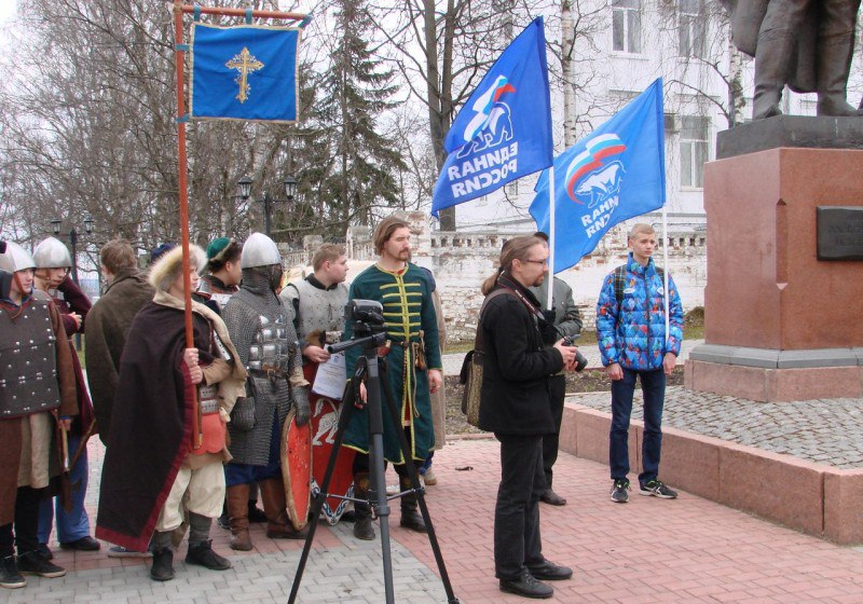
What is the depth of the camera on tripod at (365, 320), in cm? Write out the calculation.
Edge pixels: (345, 318), (384, 318)
Physical size ≈ 18.9 cm
Apparent size = 384 - 345 = 39 px
Focal length ≈ 920 px
Distance = focal length * physical size / apparent size = 920 * 18.9 / 39 = 445.8 cm
